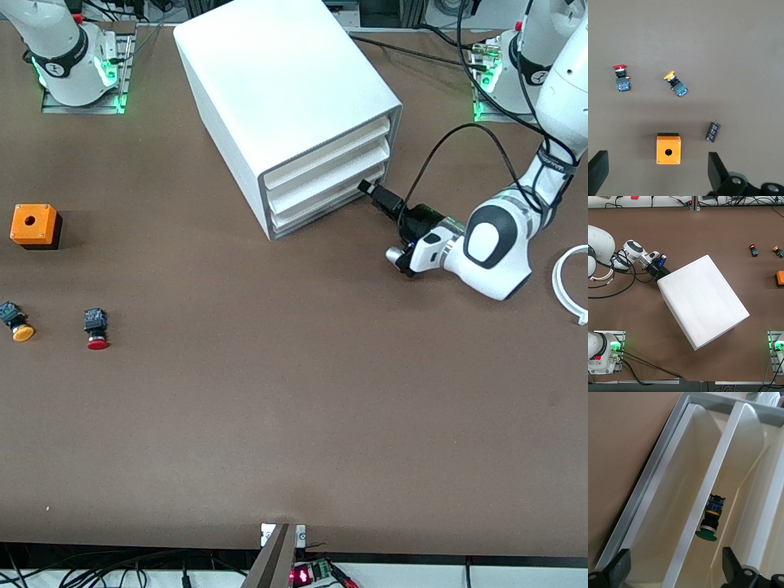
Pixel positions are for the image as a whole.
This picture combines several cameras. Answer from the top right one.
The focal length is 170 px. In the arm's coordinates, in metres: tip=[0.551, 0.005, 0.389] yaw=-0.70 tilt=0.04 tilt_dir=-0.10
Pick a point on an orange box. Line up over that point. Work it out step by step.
Orange box: pixel (668, 149)
Where the gripper would land: (662, 101)
Offset right in the picture ≈ 0.017 m
Offset up in the picture ≈ -0.143 m
Picture right, in the arm's axes = (cos(yaw), sin(yaw)) = (cos(-0.70), sin(-0.70)) = (0.765, -0.644)
Picture up, in the arm's axes = (-sin(yaw), cos(yaw)) = (0.644, 0.765)
Move = offset right · picture right + offset up · picture up = 0.017 · (0.765, -0.644) + (-0.143) · (0.644, 0.765) = (-0.079, -0.120) m
Target = tip + move = (0.551, 0.005) + (-0.079, -0.120) = (0.472, -0.115) m
Distance to move = √((-0.079)² + (-0.120)²) = 0.144 m
Lined up before moving (within 0.02 m)? 0.144 ≥ 0.02, so no
